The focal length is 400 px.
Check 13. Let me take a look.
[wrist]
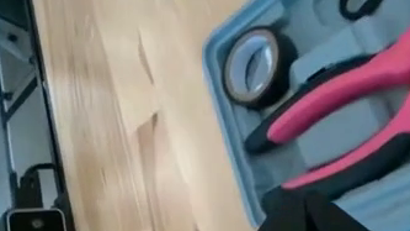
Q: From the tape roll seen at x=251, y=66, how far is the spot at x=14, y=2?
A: ~412 mm.
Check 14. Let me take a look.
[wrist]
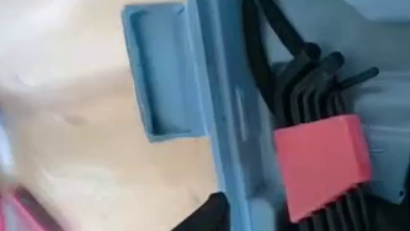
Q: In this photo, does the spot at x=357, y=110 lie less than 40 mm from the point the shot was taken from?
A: No.
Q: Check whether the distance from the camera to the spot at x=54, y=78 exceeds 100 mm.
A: Yes.
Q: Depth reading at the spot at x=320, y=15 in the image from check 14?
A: ~104 mm.
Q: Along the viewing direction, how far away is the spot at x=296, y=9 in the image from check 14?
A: ~109 mm.
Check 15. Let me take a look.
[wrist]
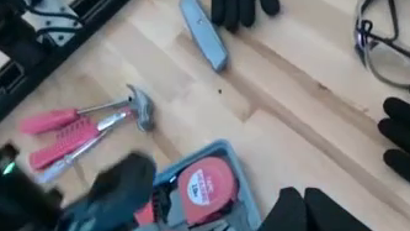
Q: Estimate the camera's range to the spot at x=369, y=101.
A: ~383 mm.
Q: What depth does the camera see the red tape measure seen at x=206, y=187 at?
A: ~393 mm.
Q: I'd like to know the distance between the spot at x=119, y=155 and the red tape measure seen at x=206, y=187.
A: ~154 mm.
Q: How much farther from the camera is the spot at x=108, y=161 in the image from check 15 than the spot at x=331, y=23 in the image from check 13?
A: 310 mm.
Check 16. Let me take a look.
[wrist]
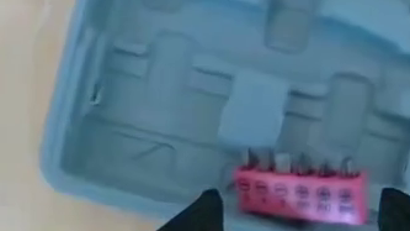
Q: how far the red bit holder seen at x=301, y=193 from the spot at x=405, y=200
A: ~48 mm.
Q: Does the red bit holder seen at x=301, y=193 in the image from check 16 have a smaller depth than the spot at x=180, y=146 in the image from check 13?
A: Yes.
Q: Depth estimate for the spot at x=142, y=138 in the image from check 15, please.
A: ~502 mm.
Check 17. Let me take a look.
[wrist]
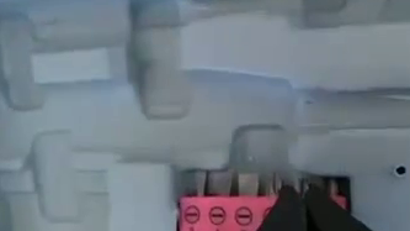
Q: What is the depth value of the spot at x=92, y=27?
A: ~148 mm.
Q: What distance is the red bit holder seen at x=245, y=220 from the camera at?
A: ~126 mm.
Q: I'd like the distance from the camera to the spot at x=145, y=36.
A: ~143 mm.
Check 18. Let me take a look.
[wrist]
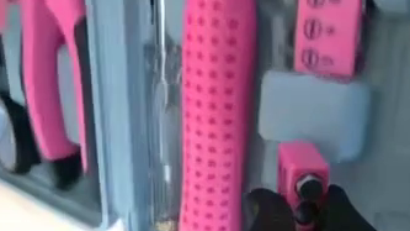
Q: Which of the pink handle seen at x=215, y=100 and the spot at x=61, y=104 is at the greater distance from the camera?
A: The spot at x=61, y=104.
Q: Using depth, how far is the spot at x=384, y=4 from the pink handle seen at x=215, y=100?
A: ~55 mm.
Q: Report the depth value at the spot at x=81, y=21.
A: ~168 mm.
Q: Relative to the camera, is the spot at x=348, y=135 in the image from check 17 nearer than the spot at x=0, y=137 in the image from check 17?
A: Yes.
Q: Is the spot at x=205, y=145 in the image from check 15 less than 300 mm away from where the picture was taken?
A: No.
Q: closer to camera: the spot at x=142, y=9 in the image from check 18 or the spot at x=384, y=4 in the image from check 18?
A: The spot at x=384, y=4 in the image from check 18.
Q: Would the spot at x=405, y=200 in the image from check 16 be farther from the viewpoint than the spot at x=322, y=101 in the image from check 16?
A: No.
